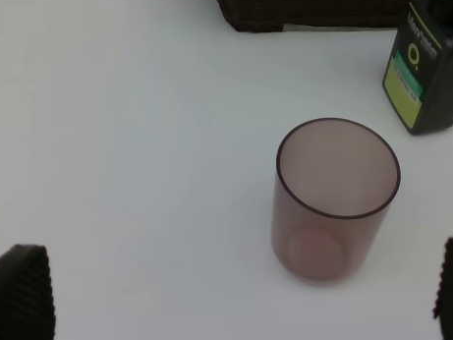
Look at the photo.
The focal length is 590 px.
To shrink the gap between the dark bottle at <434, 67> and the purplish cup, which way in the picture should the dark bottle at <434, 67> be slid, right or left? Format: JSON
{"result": "left"}
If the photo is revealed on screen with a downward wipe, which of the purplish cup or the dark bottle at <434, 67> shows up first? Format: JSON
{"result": "the dark bottle"}
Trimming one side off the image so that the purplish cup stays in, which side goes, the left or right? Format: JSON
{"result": "left"}
